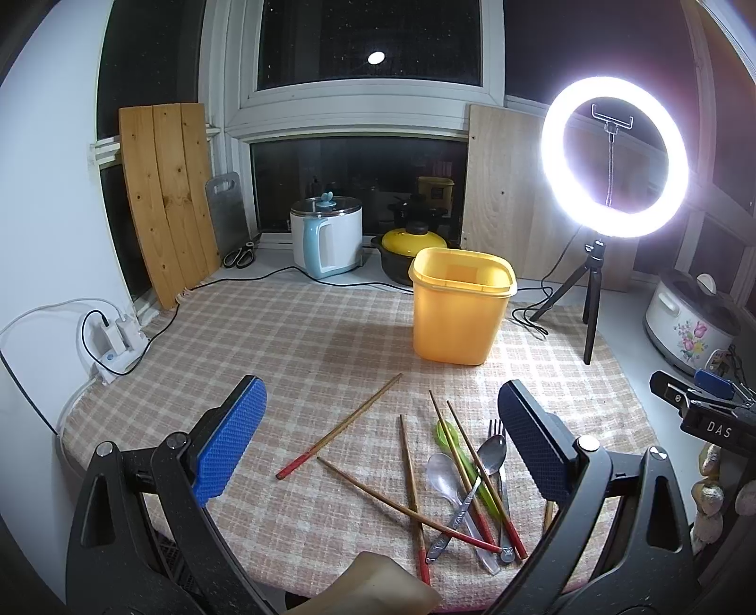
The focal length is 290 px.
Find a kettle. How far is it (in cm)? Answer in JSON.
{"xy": [325, 240], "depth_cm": 59.4}
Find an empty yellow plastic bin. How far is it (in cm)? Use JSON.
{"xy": [460, 306], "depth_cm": 35.5}
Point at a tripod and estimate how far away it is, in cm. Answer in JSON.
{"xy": [593, 302], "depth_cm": 39.2}
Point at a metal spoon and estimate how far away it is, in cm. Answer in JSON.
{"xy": [490, 452], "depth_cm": 27.7}
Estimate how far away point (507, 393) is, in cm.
9.8
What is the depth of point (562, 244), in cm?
61.8
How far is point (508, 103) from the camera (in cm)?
55.3
